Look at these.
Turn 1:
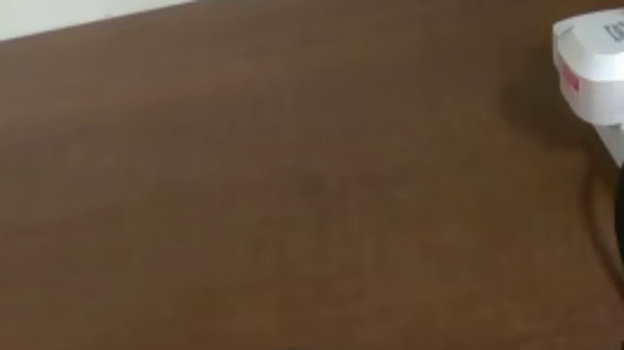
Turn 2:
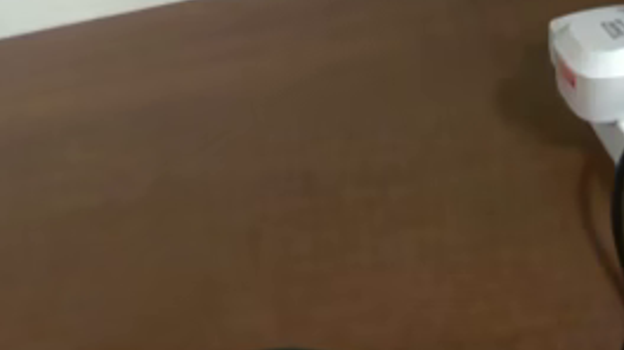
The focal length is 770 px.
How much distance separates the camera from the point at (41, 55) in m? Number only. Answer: 0.585
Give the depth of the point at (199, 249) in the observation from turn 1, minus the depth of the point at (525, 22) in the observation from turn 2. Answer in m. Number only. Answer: -0.113
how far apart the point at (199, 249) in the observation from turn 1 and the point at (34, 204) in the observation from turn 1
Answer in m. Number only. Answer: 0.118
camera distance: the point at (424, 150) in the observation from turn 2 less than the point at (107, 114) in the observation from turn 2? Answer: Yep.
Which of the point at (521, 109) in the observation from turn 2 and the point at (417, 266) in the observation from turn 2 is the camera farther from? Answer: point at (521, 109) in the observation from turn 2
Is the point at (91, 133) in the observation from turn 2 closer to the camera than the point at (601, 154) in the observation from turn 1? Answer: Nope.
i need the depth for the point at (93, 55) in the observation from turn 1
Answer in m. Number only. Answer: 0.573
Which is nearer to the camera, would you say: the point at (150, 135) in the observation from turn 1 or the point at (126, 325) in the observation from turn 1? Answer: point at (126, 325) in the observation from turn 1
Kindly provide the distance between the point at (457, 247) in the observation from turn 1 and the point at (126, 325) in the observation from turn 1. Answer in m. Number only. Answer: 0.150
